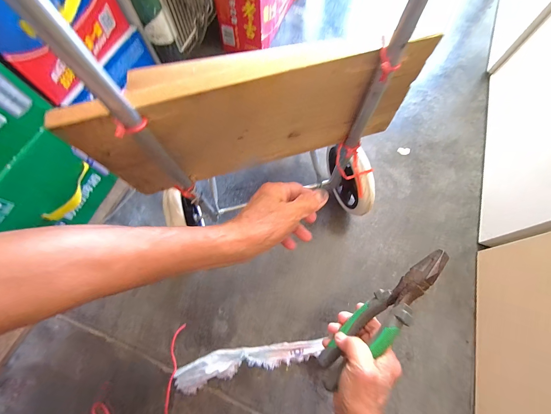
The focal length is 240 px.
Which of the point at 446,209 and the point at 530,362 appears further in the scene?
the point at 446,209

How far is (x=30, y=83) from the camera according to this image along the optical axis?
335 millimetres

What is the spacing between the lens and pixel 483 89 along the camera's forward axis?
2.046 ft

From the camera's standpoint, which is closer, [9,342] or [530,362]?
[530,362]

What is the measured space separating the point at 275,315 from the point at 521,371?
345 millimetres

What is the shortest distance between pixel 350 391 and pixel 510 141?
0.575 meters

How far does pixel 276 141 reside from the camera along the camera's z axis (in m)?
0.295

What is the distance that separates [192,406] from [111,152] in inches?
15.67

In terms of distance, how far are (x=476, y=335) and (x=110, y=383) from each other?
2.008 ft

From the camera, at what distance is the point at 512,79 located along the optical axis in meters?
0.539

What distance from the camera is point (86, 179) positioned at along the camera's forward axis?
17.54 inches

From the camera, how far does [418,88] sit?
62.8 centimetres

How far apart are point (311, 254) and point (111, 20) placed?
543 mm

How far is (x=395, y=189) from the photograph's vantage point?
51.5 cm

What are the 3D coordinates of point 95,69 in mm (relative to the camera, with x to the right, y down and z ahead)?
(-114, -87, 150)

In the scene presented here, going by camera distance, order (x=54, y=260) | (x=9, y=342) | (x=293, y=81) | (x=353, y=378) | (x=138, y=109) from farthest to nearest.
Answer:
(x=9, y=342), (x=353, y=378), (x=293, y=81), (x=138, y=109), (x=54, y=260)

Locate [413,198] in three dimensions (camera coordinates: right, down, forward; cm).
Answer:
(29.3, -1.9, 50.6)

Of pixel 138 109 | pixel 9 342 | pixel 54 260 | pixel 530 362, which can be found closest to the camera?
pixel 54 260

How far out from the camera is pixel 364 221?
492mm

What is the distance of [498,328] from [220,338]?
0.441 m

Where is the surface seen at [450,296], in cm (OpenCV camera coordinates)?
(31.8, 16.1, 43.2)

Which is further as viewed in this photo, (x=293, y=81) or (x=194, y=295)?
(x=194, y=295)

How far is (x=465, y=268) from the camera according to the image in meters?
0.450
